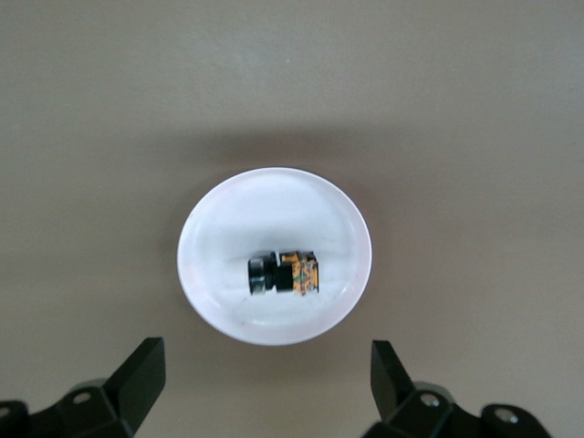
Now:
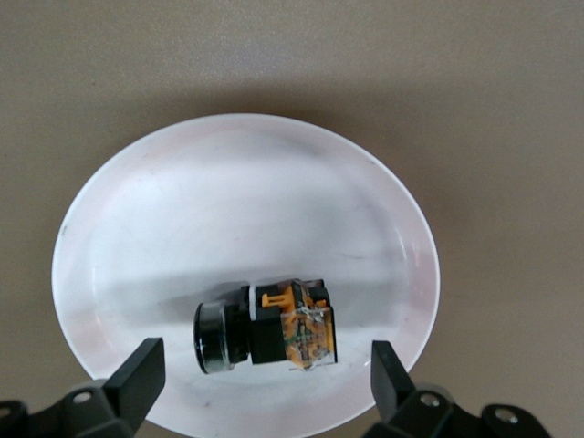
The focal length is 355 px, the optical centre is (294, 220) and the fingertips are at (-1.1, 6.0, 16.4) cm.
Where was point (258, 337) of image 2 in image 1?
[280, 276]
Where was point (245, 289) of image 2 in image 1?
[273, 253]
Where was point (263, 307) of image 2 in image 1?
[282, 261]
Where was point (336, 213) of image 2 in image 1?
[321, 216]
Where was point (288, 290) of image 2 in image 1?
[295, 255]
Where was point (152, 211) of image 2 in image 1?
[228, 210]
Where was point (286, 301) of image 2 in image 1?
[294, 259]
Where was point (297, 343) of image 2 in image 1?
[299, 280]
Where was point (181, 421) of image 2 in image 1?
[229, 329]
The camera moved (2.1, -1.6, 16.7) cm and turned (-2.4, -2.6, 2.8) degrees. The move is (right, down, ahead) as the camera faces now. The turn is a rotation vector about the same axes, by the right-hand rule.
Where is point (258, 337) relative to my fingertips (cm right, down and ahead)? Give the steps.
In image 1: (280, 276)
Lens distortion: small
Corrected for the turn = (280, 276) rotated by (2.4, 2.6, -2.8) degrees = (299, 261)
Disparity in y = 261 − 337 = -76 px
Pixels from centre = 261 − 220 = 41 px
Depth = (focal length × move down − pixels from centre × move ahead) ÷ disparity = (355 × (-1.6) − 41 × 16.7) ÷ (-76) = (-568 − 684.7) ÷ (-76) = -1252.7 ÷ (-76) = 16.5 cm
Right of the camera = (x − centre x) × depth ÷ focal length = (258 − 294) × 16.5 ÷ 355 = -1.7 cm
Down from the camera = (y − centre y) × depth ÷ focal length = (337 − 220) × 16.5 ÷ 355 = 5.4 cm
Offset = (right, down, depth) − fingertips = (-1.7, 5.4, 16.5) − (-1.1, 6.0, 16.4) = (-0.6, -0.6, 0.1) cm
If I closed now, would that point be between the fingertips? yes
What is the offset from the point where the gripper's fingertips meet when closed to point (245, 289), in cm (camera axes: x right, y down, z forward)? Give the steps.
In image 1: (273, 253)
Lens distortion: small
Corrected for the turn = (273, 253) rotated by (2.4, 2.6, -2.8) degrees = (290, 239)
Disparity in y = 239 − 289 = -50 px
Pixels from centre = 239 − 220 = 19 px
Depth = (focal length × move down − pixels from centre × move ahead) ÷ disparity = (355 × (-1.6) − 19 × 16.7) ÷ (-50) = (-568 − 317.3) ÷ (-50) = -885.3 ÷ (-50) = 17.7 cm
Right of the camera = (x − centre x) × depth ÷ focal length = (245 − 294) × 17.7 ÷ 355 = -2.4 cm
Down from the camera = (y − centre y) × depth ÷ focal length = (289 − 220) × 17.7 ÷ 355 = 3.4 cm
Offset = (right, down, depth) − fingertips = (-2.4, 3.4, 17.7) − (-1.1, 6.0, 16.4) = (-1.3, -2.6, 1.3) cm
If I closed now, would that point be between the fingertips? no
